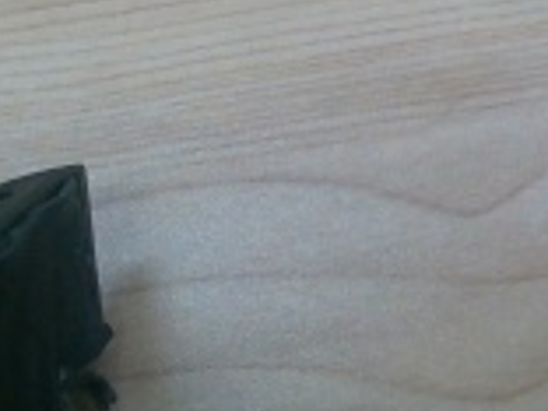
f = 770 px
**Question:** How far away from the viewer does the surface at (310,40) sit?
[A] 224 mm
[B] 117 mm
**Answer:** [B] 117 mm

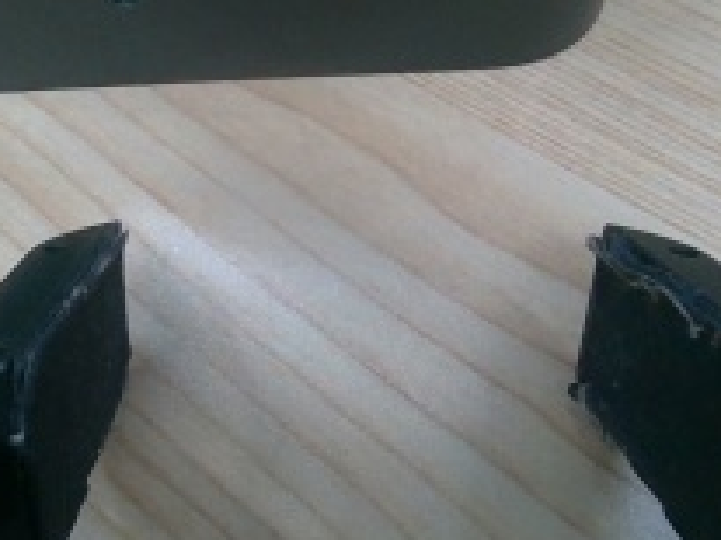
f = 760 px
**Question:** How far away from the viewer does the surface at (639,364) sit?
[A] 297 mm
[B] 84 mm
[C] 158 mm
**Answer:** [B] 84 mm

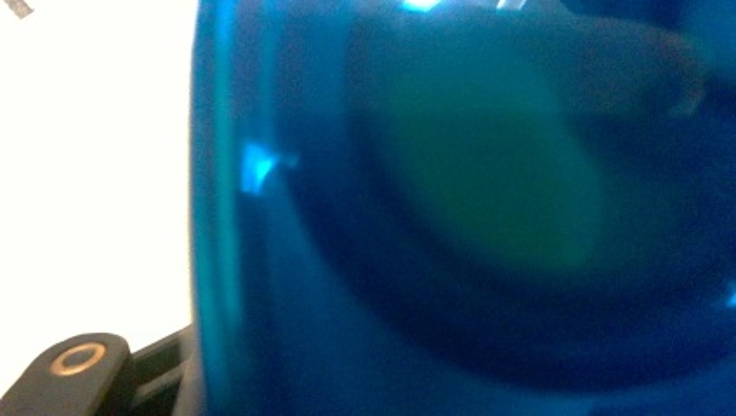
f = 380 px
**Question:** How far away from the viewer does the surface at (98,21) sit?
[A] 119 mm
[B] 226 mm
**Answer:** [B] 226 mm

